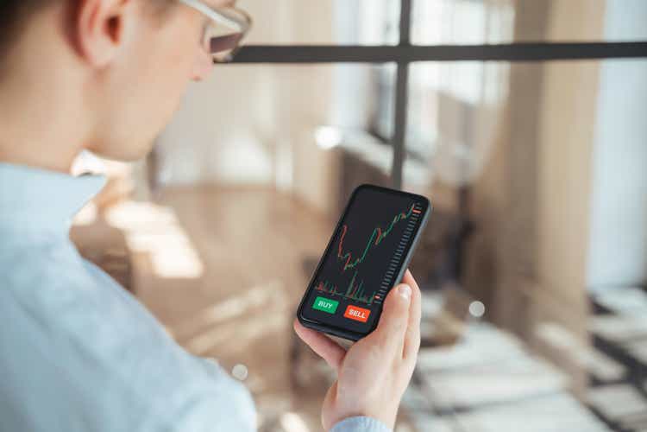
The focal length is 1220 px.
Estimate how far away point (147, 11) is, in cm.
79.9
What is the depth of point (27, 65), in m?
0.777
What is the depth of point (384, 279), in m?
1.033
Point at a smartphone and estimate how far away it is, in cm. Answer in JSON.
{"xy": [364, 262], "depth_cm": 105.4}
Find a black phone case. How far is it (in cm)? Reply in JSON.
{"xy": [328, 250], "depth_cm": 106.7}
